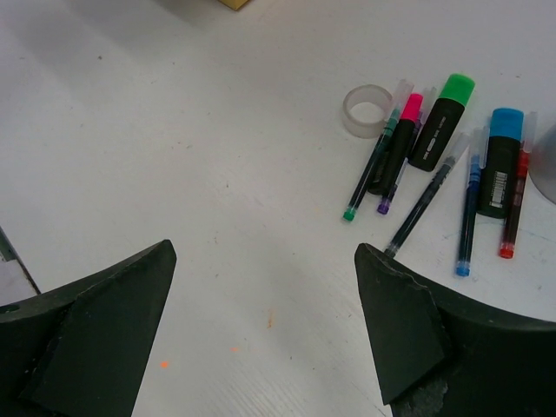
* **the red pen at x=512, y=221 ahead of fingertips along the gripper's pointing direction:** 9.2 centimetres
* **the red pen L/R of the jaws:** right
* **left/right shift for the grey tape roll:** right: 9.9 centimetres
